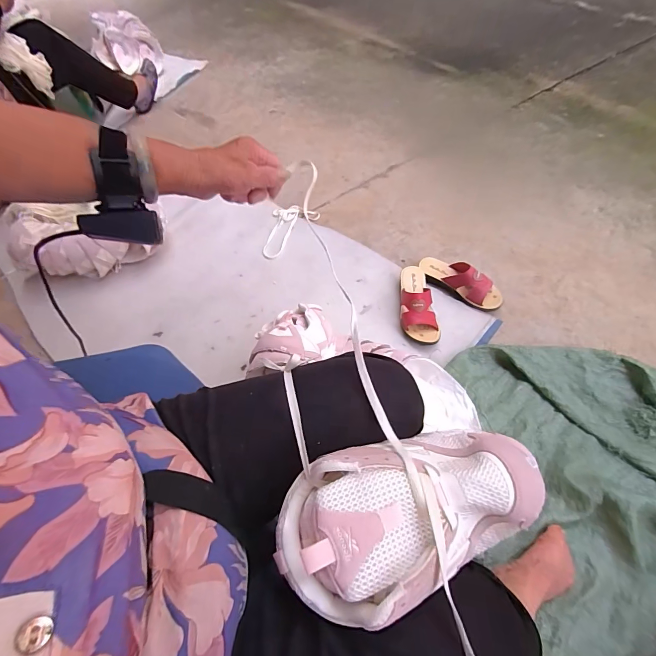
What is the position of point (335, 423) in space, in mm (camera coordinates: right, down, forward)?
(7, 91, 333)

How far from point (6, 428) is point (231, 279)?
914 millimetres

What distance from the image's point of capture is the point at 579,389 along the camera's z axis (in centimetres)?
75.6

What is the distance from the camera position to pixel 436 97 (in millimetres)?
1541

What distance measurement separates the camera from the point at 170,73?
70.49 inches

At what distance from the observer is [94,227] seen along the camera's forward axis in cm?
33.7

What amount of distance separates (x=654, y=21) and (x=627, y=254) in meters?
1.687

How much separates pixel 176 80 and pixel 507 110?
157.7 cm

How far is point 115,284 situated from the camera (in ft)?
3.468

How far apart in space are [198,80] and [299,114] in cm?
72.0

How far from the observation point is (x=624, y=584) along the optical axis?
0.575m

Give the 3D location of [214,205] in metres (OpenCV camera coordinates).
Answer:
(-0.376, -0.404, 1.160)

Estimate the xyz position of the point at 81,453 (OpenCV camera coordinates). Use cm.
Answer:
(-13.6, 7.0, 19.4)

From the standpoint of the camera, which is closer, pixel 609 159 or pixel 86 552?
pixel 86 552

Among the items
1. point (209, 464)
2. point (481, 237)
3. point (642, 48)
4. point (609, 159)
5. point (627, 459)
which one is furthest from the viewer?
point (642, 48)

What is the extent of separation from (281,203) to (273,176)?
2.610ft

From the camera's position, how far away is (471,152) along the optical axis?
128.7 centimetres

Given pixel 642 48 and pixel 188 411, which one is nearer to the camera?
pixel 188 411

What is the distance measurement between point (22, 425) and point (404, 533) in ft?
0.833

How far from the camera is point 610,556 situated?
59.5 cm

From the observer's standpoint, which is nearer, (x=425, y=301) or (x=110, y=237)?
(x=110, y=237)

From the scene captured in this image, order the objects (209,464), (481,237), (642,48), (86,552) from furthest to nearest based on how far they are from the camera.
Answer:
(642,48) > (481,237) > (209,464) > (86,552)

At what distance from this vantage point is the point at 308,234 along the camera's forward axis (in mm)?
1115
